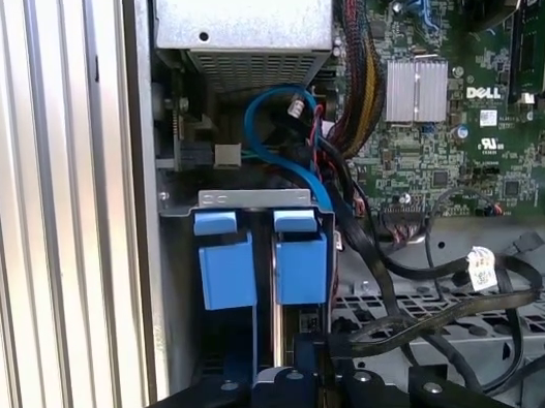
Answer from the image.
[request] does the point at (291, 237) sit closer to the lens than the point at (509, 226) does
Return a boolean.
[reply] True
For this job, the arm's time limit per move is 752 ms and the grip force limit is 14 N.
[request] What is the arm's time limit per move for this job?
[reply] The time limit per move is 752 ms.
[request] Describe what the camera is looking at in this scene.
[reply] The camera looks down into an opened computer case, with a green circuit board at the upper right and a metal box at the top. Black cables run across the lower right, and two blue plastic pieces sit in a bay near the middle. A ridged, light-coloured surface runs along the left side.
[request] Which is farther out, the white tag at (481, 271) or the green circuit board at (482, 94)? Answer in a sentence.
[reply] The green circuit board is deeper.
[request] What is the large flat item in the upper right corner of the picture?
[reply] It is a circuit board.
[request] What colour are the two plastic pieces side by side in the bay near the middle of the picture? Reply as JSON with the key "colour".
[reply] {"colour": "blue"}
